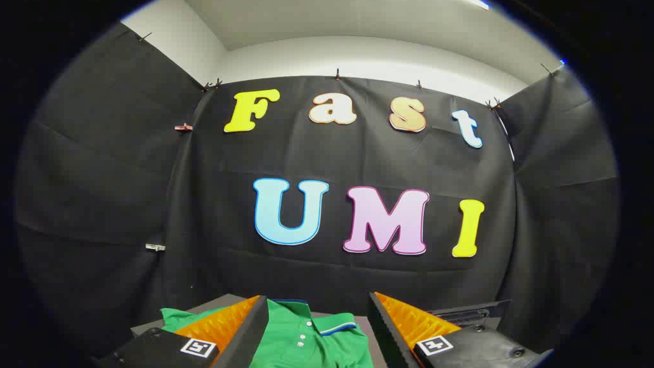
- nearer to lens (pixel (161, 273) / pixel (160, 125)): Pixel (161, 273).
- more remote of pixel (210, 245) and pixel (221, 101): Pixel (221, 101).
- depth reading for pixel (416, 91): 114.4 centimetres.
